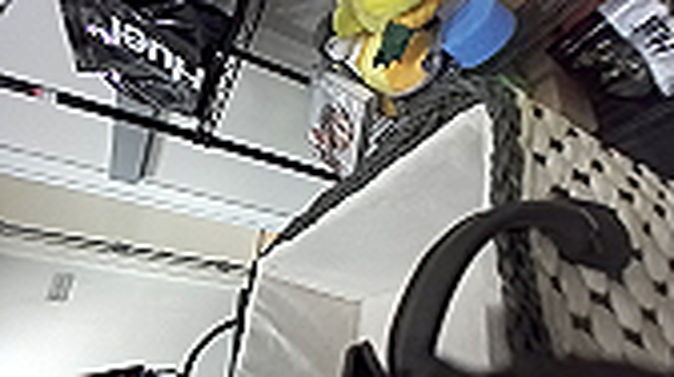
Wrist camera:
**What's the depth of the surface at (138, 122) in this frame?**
80.4 cm.

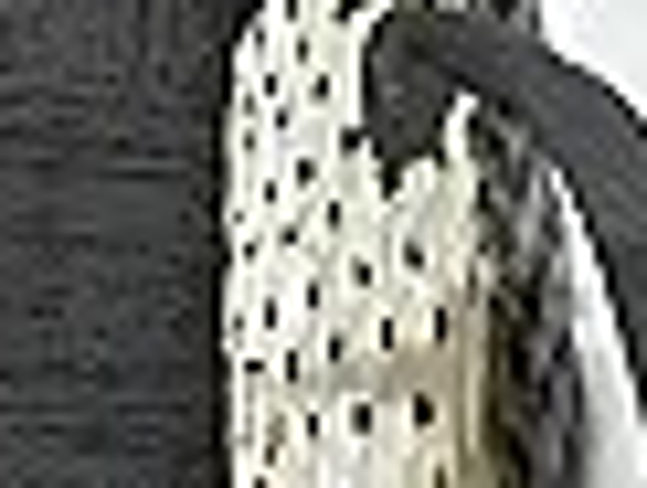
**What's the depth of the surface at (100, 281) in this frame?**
31.1 cm.

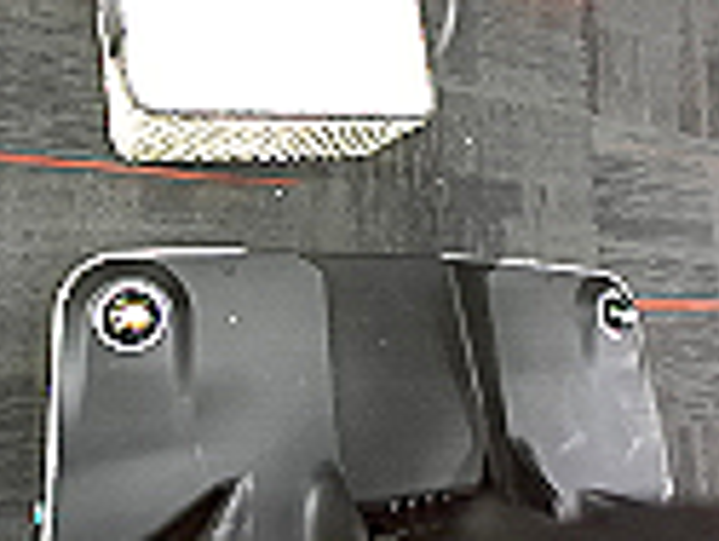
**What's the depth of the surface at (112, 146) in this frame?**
65.8 cm.

